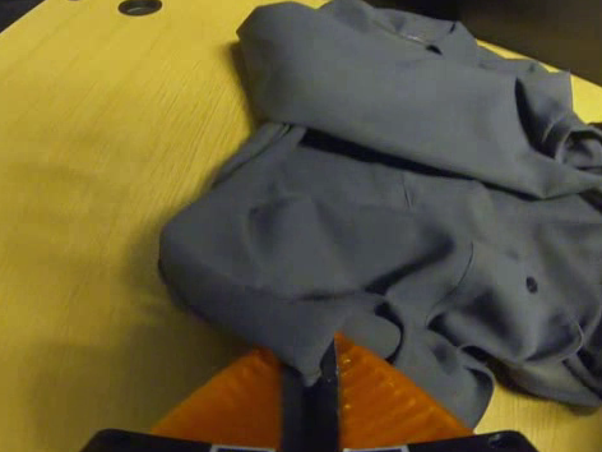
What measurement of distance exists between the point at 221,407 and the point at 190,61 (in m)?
0.34

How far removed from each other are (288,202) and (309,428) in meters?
0.17

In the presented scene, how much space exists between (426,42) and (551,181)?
0.828 ft

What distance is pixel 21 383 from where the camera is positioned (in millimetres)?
172

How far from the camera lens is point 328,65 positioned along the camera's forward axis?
0.903 feet

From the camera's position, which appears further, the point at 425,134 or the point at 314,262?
the point at 425,134

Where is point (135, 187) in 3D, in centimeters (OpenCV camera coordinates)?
(-11.1, -2.6, 25.7)

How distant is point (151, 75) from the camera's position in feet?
1.05

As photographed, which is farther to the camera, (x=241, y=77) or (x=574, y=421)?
(x=241, y=77)

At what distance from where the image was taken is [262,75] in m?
0.29

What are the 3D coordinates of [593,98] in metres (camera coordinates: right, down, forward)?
(0.437, -0.193, 0.465)

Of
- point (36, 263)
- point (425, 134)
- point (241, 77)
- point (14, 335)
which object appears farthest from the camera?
point (241, 77)

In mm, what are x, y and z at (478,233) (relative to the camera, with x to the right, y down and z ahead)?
(121, 9, 260)

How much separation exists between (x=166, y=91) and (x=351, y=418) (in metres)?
0.31

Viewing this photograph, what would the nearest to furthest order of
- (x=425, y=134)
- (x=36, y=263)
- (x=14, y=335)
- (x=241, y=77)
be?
1. (x=14, y=335)
2. (x=36, y=263)
3. (x=425, y=134)
4. (x=241, y=77)

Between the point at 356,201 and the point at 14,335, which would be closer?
the point at 14,335

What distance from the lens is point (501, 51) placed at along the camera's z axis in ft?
1.57

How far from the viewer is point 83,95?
293 millimetres

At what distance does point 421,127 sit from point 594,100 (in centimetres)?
40.7

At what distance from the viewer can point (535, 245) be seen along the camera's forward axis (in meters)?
0.27

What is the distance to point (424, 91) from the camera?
302 millimetres

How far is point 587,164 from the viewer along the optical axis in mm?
289

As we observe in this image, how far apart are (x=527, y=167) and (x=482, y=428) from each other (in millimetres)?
231
